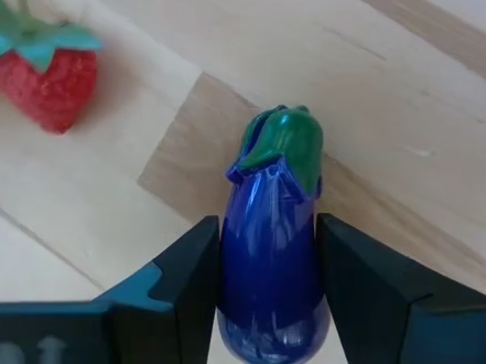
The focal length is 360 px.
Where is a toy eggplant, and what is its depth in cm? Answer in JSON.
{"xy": [272, 308], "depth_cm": 9.2}
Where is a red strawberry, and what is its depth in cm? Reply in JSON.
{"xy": [33, 55], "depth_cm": 9.6}
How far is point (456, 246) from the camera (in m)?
0.110
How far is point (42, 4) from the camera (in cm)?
12.2
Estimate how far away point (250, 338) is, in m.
0.094
